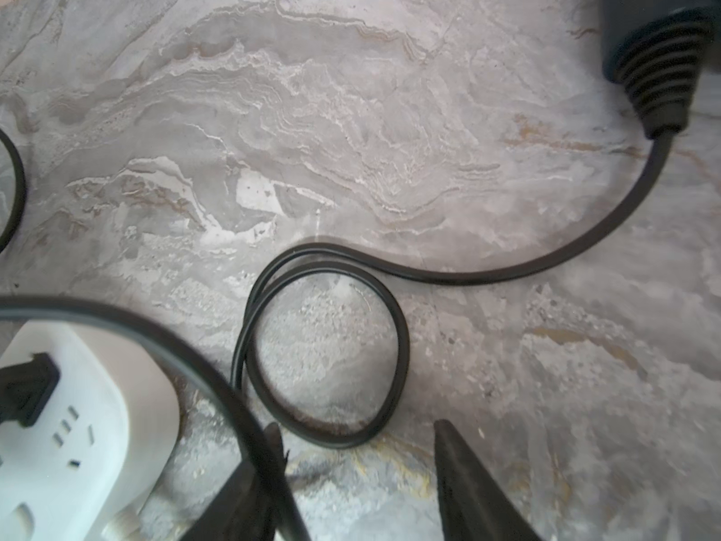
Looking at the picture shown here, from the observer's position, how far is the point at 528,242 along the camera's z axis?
0.124 m

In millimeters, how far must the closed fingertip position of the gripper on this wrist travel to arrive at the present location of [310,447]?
51

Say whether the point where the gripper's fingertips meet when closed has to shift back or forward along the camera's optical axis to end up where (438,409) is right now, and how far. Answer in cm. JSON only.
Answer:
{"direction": "forward", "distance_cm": 2.7}

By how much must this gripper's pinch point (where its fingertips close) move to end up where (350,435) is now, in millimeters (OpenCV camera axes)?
(-5, 16, 33)

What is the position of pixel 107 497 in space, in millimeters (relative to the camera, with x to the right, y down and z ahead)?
(-103, 86, 124)

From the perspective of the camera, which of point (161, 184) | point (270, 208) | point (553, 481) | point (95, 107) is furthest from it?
point (95, 107)

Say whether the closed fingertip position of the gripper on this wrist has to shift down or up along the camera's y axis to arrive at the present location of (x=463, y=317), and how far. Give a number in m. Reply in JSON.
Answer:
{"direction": "up", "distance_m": 0.031}

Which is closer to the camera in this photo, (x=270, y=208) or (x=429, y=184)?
(x=429, y=184)

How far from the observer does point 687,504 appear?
3.85 inches

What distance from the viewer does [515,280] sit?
0.123 meters

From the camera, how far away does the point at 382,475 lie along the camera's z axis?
0.124m

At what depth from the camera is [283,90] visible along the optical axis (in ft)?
0.572

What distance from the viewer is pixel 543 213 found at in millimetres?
124

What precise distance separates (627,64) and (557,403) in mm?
117

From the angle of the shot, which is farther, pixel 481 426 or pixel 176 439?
pixel 176 439

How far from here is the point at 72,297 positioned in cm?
19.3

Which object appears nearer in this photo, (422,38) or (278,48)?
(422,38)

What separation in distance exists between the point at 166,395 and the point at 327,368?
0.082 m

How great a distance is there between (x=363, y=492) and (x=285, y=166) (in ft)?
0.492

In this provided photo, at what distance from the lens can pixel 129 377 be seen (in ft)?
0.451

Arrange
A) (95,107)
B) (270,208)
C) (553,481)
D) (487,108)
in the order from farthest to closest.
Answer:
1. (95,107)
2. (270,208)
3. (487,108)
4. (553,481)

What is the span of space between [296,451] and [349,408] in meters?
0.030

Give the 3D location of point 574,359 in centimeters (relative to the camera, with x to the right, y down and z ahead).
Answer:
(8.0, 3.1, 11.3)

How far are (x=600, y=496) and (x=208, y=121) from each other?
25.2cm

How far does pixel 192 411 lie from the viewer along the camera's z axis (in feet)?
0.504

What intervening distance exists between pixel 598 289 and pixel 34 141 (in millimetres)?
382

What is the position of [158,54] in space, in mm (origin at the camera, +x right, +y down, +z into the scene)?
(-143, -143, 213)
